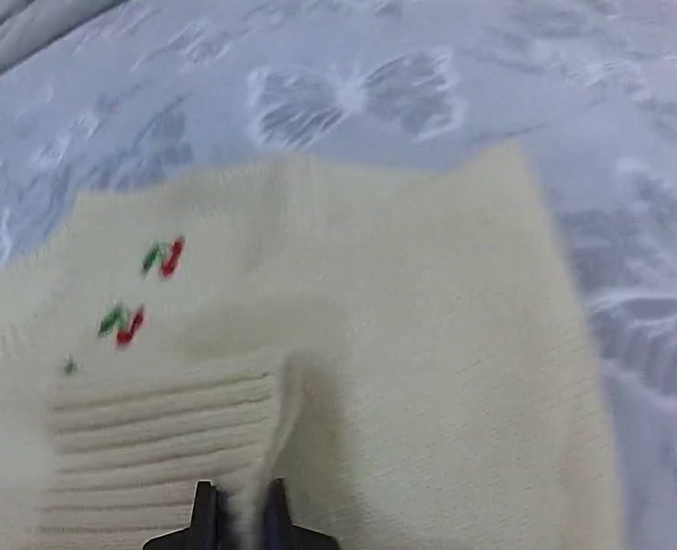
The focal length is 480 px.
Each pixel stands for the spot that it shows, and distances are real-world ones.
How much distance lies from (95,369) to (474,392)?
14.6 centimetres

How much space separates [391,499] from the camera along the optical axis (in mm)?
116

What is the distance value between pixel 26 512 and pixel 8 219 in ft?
0.755

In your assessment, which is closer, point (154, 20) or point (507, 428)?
point (507, 428)

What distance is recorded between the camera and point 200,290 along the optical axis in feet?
0.623

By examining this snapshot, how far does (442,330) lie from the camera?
0.501 feet

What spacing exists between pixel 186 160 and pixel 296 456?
0.188m

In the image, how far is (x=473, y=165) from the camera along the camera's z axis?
20.5 centimetres

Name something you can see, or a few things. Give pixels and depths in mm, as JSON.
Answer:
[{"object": "cream sweater", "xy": [432, 339], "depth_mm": 151}]

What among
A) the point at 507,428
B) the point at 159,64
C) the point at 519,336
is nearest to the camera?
the point at 507,428

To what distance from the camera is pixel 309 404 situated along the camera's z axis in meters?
0.143

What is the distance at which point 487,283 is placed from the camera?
0.535ft

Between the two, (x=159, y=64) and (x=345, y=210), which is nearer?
(x=345, y=210)

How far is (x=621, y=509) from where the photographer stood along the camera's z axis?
0.112 metres

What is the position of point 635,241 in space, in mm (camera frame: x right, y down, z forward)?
(121, -20, 169)

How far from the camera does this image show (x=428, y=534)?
108 millimetres

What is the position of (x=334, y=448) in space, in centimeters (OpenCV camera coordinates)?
(0.0, 4.8, 13.0)

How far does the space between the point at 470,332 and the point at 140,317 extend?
130 millimetres
